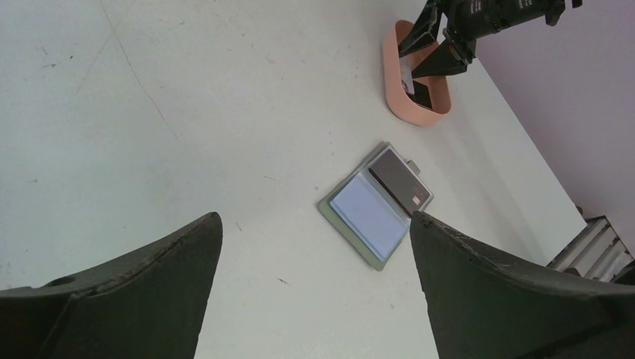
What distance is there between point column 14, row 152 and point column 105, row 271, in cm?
28.1 cm.

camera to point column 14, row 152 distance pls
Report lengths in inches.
10.7 in.

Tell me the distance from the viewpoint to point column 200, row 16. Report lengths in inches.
16.3 in.

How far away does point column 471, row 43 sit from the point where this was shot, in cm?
47.1 cm.

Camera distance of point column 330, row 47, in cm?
50.0 cm.

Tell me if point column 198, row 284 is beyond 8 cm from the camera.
Yes.

